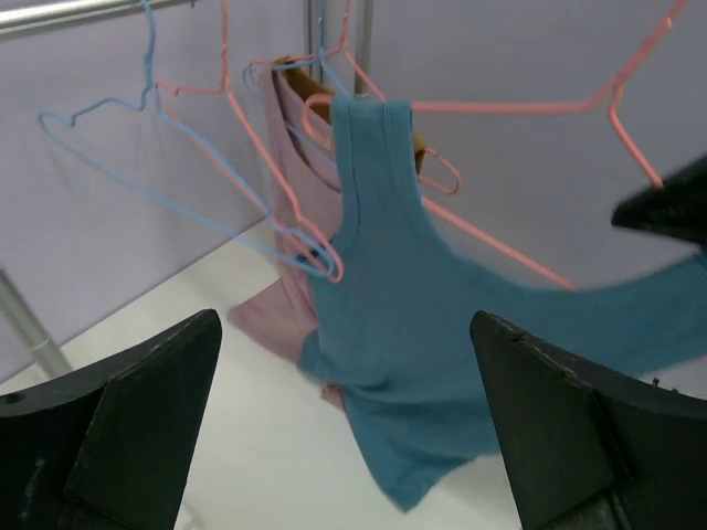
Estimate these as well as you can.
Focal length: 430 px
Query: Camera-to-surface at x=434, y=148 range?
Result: Around 750 millimetres
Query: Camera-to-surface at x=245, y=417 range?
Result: Around 637 millimetres
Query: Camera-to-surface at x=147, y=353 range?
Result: Around 104 millimetres
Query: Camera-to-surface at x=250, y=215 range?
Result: Around 913 millimetres
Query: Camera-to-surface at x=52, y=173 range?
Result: Around 556 millimetres
